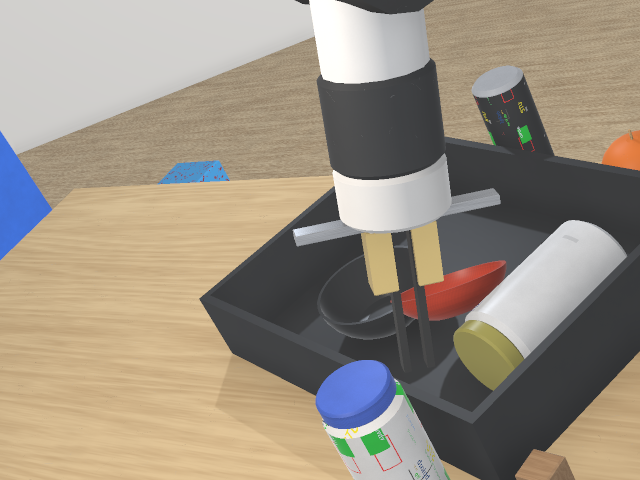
The range from the camera to the jar near [535, 299] is 0.93 m.
The surface at [531, 75] sits deeper in the scene than the bowl near [457, 295], by 2.37 m.
From the lens, the surface at [539, 155] is about 1.10 m away.
Looking at the surface at [544, 37] and the surface at [518, 221], what sits nearer the lens is the surface at [518, 221].
Between the surface at [539, 11] and the surface at [513, 101], the nearer to the camera turns out to be the surface at [513, 101].
